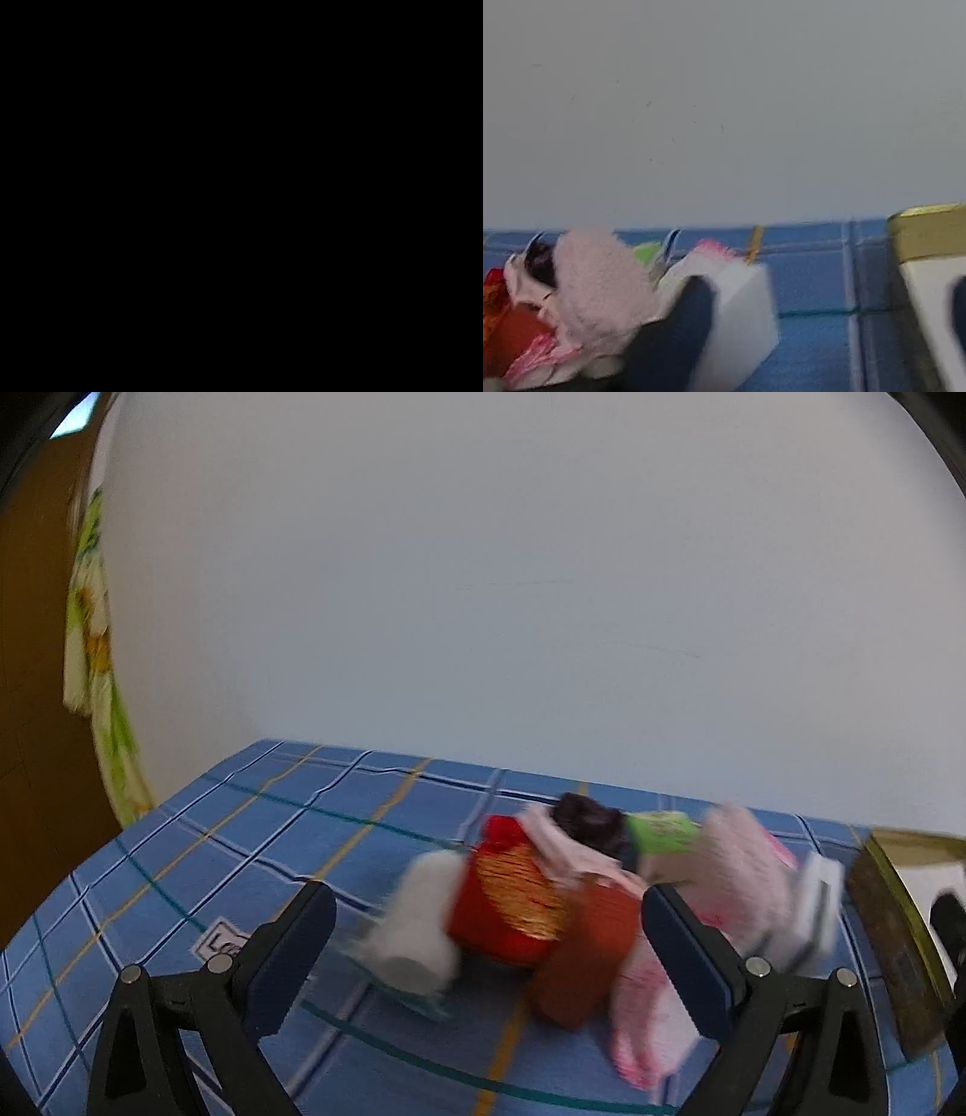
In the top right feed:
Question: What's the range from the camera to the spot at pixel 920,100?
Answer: 271 mm

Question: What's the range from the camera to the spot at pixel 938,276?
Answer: 221 mm

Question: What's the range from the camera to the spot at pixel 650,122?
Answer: 329 mm

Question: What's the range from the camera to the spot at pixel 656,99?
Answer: 319 mm

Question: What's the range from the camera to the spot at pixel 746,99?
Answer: 303 mm

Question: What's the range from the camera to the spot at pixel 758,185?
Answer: 333 mm

